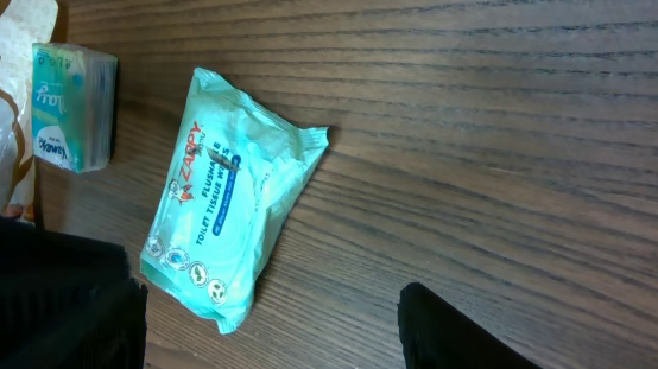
Which would the camera see as farther away: the teal packet at column 245, row 156 or the tissue packet at column 74, row 70? Answer in a sentence.
Answer: The tissue packet is the farther one.
How long do you think the tissue packet at column 74, row 70 is? Tell me briefly.
Answer: Probably 76 millimetres.
How far would I have to move to get from the tissue packet at column 74, row 70 to the teal packet at column 245, row 156 in a straight line? Tell me briefly.
Answer: Estimated: 124 millimetres.
Jaw opening for the tissue packet at column 74, row 70? Tell me briefly.
Answer: Maybe 50 millimetres.
Is the width of the teal packet at column 245, row 156 above 200 millimetres? Answer yes or no.
Answer: no
